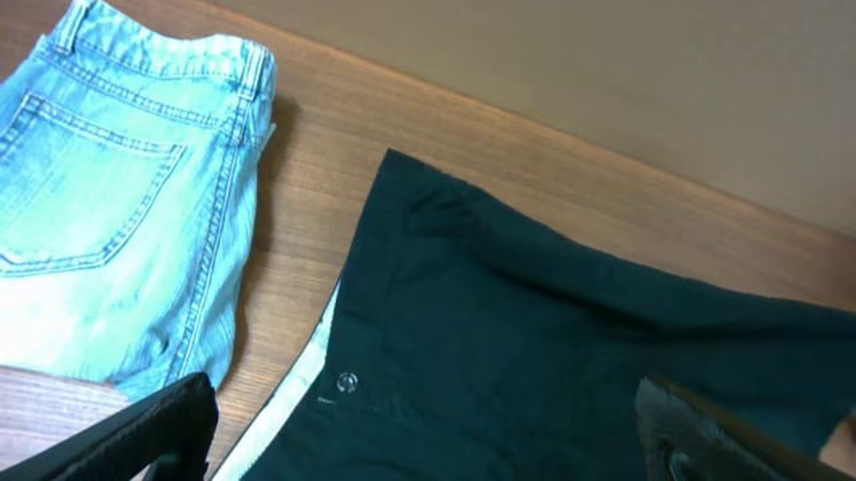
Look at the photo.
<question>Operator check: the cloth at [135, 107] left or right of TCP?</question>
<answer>left</answer>
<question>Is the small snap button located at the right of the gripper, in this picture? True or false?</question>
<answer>false</answer>
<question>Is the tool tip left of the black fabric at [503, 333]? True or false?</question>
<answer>true</answer>
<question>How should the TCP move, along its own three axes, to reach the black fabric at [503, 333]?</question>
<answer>6.7 cm to the right, then 17.3 cm down, then 24.3 cm forward</answer>
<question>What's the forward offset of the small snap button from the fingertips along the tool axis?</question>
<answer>18.6 cm</answer>
